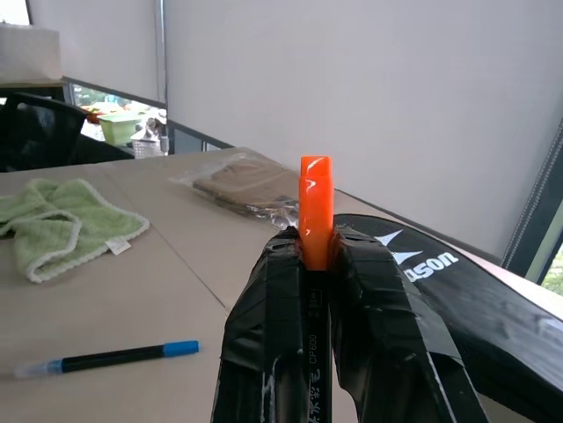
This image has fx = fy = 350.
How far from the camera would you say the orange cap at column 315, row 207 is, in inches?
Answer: 3.7 inches from the camera.
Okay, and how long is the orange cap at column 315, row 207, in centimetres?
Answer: 3.2 centimetres, roughly.
